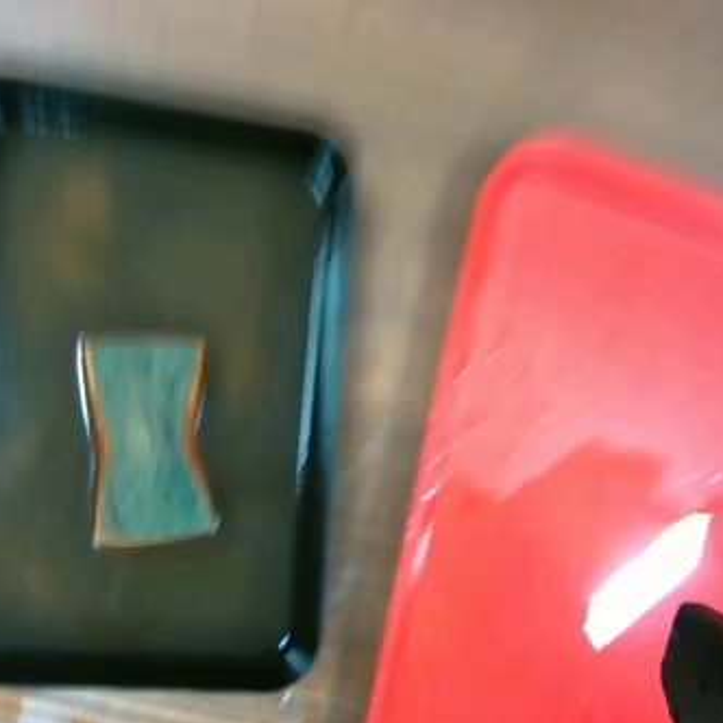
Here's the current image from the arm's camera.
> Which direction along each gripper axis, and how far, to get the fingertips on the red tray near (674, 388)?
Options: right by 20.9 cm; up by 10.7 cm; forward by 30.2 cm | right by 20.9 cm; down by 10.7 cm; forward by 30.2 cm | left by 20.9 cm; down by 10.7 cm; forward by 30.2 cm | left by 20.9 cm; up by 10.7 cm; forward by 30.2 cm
right by 20.9 cm; down by 10.7 cm; forward by 30.2 cm
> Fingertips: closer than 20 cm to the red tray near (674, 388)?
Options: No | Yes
No
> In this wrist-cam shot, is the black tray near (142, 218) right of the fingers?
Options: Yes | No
No
